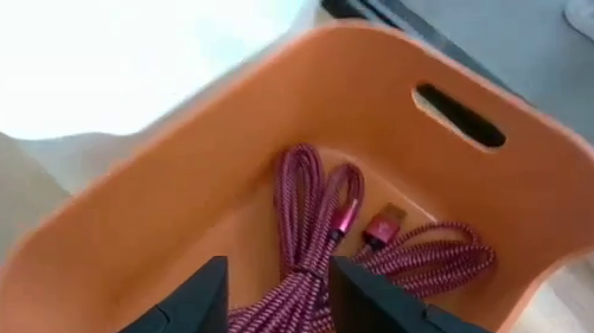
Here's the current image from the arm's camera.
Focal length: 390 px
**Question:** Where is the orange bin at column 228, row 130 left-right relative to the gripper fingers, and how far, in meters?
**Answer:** 0.021 meters to the left, approximately.

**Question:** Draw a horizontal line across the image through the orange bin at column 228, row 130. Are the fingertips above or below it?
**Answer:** In the image, the fingertips are below the orange bin at column 228, row 130.

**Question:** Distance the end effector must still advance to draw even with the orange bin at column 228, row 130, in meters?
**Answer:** Something like 0.077 meters.

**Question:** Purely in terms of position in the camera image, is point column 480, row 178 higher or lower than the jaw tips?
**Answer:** In the camera image, point column 480, row 178 appears higher than the jaw tips.

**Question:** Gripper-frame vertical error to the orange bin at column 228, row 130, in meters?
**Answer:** It's 0.029 meters up.

